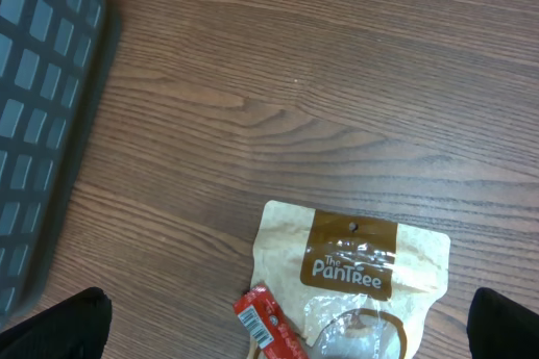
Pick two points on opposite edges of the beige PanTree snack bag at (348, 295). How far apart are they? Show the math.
True size ~ 14.5 cm
Edges: (253, 279), (427, 310)
Size in pixels = sqrt((427 - 253)**2 + (310 - 279)**2) = 177 px
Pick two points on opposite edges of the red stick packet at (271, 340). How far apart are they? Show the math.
True size ~ 2.9 cm
Edges: (260, 348), (290, 328)
Size in pixels = sqrt((290 - 260)**2 + (348 - 328)**2) = 36 px
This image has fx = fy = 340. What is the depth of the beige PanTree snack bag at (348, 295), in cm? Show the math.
Depth = focal length * true size / size in pixels = 340 * 14.5 / 177 = 27.9 cm
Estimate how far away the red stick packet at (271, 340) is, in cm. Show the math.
Depth = focal length * true size / size in pixels = 340 * 2.9 / 36 = 27.4 cm
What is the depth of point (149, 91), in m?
0.329
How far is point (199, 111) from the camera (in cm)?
32.0
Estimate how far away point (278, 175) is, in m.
0.303
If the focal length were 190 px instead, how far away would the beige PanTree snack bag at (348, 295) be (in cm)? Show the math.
Depth = focal length * true size / size in pixels = 190 * 14.5 / 177 = 15.6 cm
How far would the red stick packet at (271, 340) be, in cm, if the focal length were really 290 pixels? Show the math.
Depth = focal length * true size / size in pixels = 290 * 2.9 / 36 = 23.4 cm
